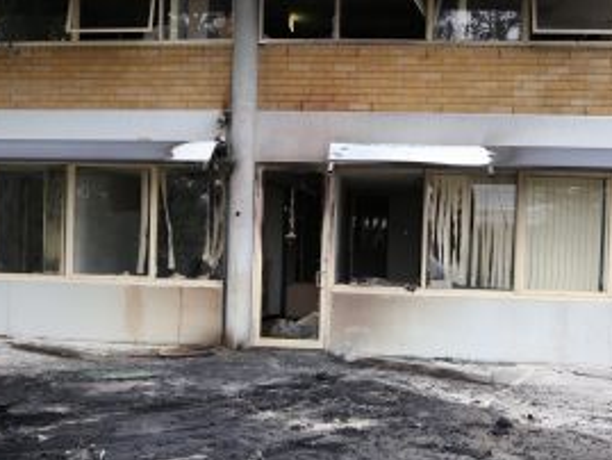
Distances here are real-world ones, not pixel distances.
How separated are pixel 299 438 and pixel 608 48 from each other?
6639 millimetres

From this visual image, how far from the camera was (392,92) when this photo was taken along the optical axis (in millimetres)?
10936

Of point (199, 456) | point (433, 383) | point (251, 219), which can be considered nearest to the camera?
point (199, 456)

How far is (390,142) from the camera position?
35.7 ft

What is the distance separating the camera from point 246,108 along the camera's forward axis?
1118 cm

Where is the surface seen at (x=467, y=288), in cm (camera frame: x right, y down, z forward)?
(210, 76, 1088)

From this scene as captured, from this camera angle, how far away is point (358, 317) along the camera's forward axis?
36.0ft

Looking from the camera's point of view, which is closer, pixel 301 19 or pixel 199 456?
pixel 199 456

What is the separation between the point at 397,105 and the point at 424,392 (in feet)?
12.7

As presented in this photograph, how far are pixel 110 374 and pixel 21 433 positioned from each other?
267 centimetres

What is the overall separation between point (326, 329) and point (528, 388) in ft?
9.42

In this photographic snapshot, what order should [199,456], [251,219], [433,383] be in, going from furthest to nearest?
[251,219] > [433,383] > [199,456]

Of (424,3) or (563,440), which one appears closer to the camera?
(563,440)

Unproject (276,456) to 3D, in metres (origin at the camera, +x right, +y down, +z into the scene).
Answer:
(-0.23, 1.77, 6.52)

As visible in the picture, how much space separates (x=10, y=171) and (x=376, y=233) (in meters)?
5.25

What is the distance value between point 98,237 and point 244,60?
10.5 ft

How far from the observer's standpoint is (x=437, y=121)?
10.8 metres

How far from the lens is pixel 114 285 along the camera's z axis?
1151 centimetres

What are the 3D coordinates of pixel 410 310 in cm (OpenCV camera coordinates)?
(135, 105, 1081)

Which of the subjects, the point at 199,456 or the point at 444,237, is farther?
the point at 444,237

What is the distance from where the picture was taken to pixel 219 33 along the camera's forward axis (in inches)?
452

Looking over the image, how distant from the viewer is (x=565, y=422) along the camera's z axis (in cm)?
788

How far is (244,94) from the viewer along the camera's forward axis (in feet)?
36.7
